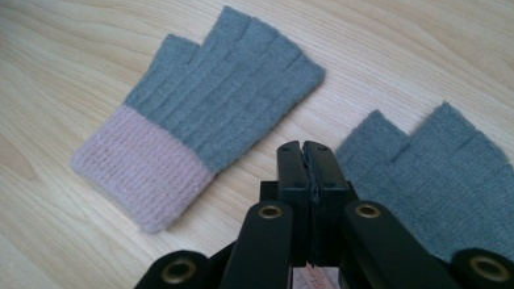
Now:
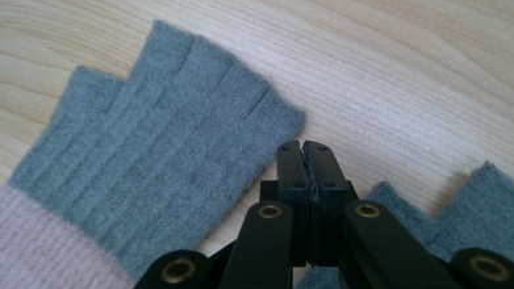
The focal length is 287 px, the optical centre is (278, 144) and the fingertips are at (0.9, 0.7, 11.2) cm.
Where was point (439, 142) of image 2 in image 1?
[415, 93]
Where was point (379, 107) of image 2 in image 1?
[376, 69]
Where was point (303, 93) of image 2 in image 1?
[323, 59]
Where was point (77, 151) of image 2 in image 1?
[169, 87]
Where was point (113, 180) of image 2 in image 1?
[194, 104]
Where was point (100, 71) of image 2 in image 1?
[184, 38]
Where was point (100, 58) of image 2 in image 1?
[182, 31]
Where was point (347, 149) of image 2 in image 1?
[352, 95]
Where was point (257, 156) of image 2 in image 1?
[291, 95]
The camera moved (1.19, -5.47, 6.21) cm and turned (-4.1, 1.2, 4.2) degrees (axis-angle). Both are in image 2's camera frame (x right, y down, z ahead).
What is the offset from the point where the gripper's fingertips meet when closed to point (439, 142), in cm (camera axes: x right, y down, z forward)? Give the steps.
Same point in image 1: (415, 93)
Lens distortion: small
With the camera's turn undone = (415, 93) rotated by (4.1, -1.2, -4.2) degrees = (405, 62)
Disparity in y = 62 - 142 = -80 px
Pixels from centre = 62 - 144 = -82 px
Depth = (focal length * move down - pixels from centre * move ahead) / disparity = (287 * (-5.47) - (-82) * 6.21) / (-80) = (-1569.89 - (-509.22)) / (-80) = -1060.67 / (-80) = 13.3 cm
Right of the camera = (x - centre x) * depth / focal length = (439 - 278) * 13.3 / 287 = 7.5 cm
Down from the camera = (y - centre y) * depth / focal length = (142 - 144) * 13.3 / 287 = -0.1 cm
From the fingertips = (right, down, depth) - fingertips = (7.5, -0.1, 13.3) - (0.9, 0.7, 11.2) = (6.6, -0.8, 2.1) cm
Would closing now pinch that exact spot? no
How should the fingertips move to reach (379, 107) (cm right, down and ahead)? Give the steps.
Same point in image 1: (376, 69)
Lens distortion: small
With the camera's turn undone = (376, 69) rotated by (4.1, -1.2, -4.2) degrees = (365, 40)
Disparity in y = 40 - 107 = -67 px
Pixels from centre = 40 - 144 = -104 px
Depth = (focal length * move down - pixels from centre * move ahead) / disparity = (287 * (-5.47) - (-104) * 6.21) / (-67) = (-1569.89 - (-645.84)) / (-67) = -924.05 / (-67) = 13.8 cm
Right of the camera = (x - centre x) * depth / focal length = (379 - 278) * 13.8 / 287 = 4.9 cm
Down from the camera = (y - centre y) * depth / focal length = (107 - 144) * 13.8 / 287 = -1.8 cm
From the fingertips = (right, down, depth) - fingertips = (4.9, -1.8, 13.8) - (0.9, 0.7, 11.2) = (4.0, -2.5, 2.6) cm
Would closing now pinch that exact spot? no
